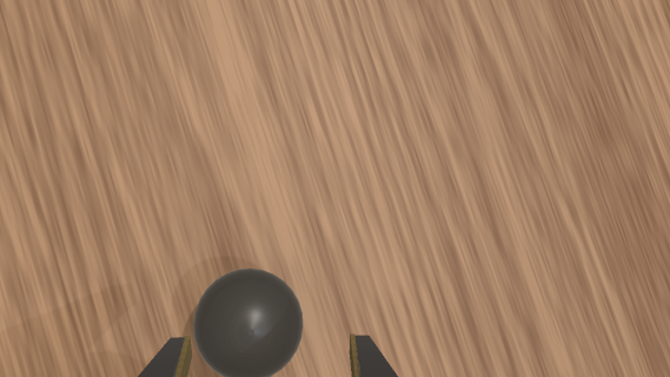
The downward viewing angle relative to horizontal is 78°.
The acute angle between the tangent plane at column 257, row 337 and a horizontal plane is 9°.
